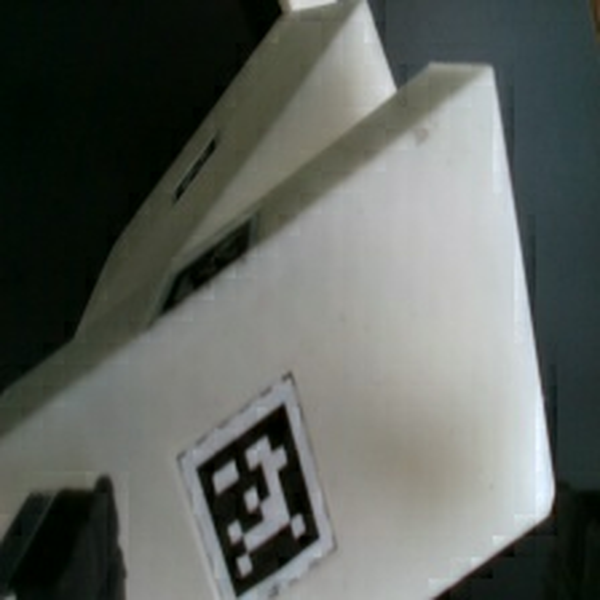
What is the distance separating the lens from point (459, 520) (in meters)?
0.092

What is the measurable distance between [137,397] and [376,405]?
47 mm

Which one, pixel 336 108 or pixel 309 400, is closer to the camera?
pixel 309 400

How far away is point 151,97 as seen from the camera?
0.231m

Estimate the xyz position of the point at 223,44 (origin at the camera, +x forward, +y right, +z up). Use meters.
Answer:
(0.235, -0.045, 0.078)

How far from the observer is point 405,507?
0.296 ft

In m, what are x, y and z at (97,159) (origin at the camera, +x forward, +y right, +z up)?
(0.231, -0.112, 0.042)

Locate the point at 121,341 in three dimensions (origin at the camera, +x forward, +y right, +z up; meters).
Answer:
(0.082, -0.035, -0.005)

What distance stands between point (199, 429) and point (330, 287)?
30 mm

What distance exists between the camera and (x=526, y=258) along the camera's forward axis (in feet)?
0.992

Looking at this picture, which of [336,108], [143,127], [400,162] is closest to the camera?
[400,162]

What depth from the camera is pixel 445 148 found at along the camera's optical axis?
0.078 metres

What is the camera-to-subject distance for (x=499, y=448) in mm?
89

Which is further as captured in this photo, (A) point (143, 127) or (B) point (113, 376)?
(A) point (143, 127)

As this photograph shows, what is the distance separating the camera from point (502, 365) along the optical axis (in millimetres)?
86

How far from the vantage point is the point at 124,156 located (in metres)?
0.234

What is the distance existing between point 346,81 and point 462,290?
0.049 metres

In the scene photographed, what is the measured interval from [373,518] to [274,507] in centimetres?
2.1

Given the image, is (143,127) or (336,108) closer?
(336,108)

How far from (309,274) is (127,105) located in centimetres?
18.6

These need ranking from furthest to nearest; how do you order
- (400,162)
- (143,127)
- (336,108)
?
(143,127)
(336,108)
(400,162)

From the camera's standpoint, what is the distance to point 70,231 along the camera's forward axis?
0.234 meters
